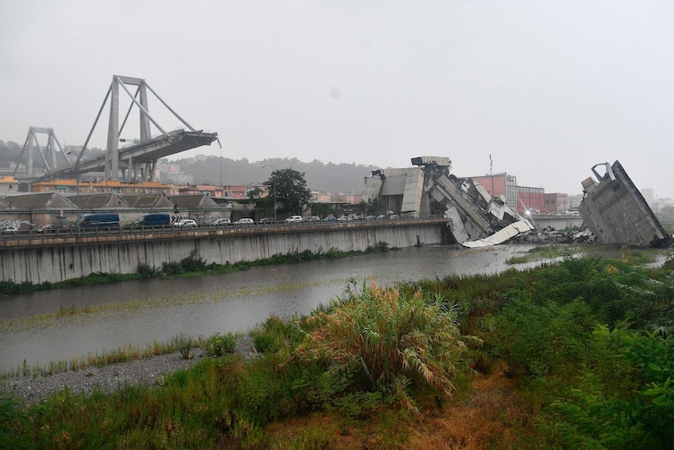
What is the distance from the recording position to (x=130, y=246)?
31990 millimetres

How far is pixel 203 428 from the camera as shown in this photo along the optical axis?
7.29 metres

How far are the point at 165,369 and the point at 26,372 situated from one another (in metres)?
4.17

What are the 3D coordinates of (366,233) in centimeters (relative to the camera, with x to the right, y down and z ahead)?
(317, 96, 4976)

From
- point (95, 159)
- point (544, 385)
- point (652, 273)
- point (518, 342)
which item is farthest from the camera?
point (95, 159)

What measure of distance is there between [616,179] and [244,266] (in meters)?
32.7

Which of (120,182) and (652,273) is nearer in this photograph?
(652,273)

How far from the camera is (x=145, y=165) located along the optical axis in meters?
69.4

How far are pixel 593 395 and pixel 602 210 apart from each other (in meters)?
45.0

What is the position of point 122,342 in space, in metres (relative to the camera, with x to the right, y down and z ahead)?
(-7.44, 4.06, 16.30)

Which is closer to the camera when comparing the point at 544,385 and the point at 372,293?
the point at 544,385

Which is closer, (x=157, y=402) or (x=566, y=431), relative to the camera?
(x=566, y=431)

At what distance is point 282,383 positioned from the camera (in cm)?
861

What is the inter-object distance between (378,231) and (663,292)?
42.0m

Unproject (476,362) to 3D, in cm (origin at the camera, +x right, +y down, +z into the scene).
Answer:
(292, 289, 962)

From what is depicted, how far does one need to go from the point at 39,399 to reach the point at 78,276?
21.7 metres

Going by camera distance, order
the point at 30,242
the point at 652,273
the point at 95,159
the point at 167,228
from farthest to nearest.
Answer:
the point at 95,159 > the point at 167,228 > the point at 30,242 > the point at 652,273

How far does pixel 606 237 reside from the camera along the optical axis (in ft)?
146

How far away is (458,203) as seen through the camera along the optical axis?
59154 millimetres

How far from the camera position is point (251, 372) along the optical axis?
31.2 ft

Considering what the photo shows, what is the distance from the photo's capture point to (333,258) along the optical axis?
1732 inches

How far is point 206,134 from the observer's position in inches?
2367

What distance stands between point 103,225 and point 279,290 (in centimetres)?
1771
